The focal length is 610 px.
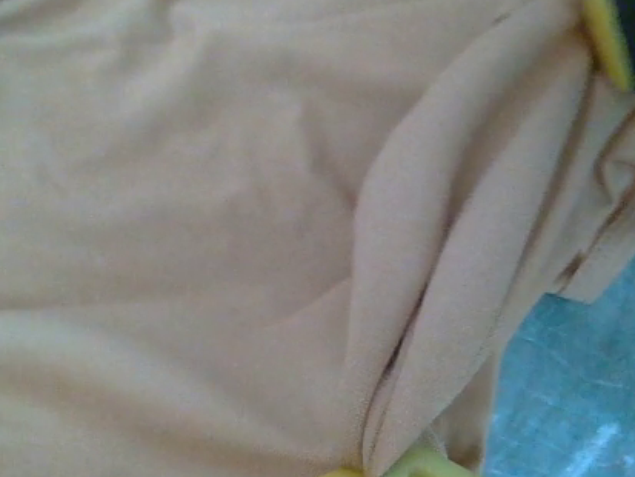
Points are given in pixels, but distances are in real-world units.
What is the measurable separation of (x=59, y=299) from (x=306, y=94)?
0.121 m

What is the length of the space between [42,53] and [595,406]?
10.06 inches

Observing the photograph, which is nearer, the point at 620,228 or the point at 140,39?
the point at 620,228

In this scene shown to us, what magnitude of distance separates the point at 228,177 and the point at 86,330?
0.076 metres

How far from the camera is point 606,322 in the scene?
238 millimetres

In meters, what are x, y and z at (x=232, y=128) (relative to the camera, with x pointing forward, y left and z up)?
(0.240, 0.032, 0.043)

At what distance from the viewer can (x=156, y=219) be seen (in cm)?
23.4

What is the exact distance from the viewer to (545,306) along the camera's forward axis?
23.7cm

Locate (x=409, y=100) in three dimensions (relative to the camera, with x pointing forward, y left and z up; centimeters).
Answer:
(24.1, -3.7, 5.5)

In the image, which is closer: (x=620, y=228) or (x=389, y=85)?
(x=620, y=228)

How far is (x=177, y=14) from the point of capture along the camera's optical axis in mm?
244

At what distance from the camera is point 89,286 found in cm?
23.2

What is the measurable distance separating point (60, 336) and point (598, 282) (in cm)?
20.5

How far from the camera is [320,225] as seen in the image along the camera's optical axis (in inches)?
9.24

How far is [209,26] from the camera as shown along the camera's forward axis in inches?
9.57

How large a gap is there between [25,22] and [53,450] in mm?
159

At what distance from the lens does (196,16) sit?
0.244 m

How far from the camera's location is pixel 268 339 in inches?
8.99

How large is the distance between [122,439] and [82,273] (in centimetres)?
6.3

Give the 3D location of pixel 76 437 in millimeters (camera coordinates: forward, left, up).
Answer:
(221, 86, -71)

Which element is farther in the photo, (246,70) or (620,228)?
(246,70)
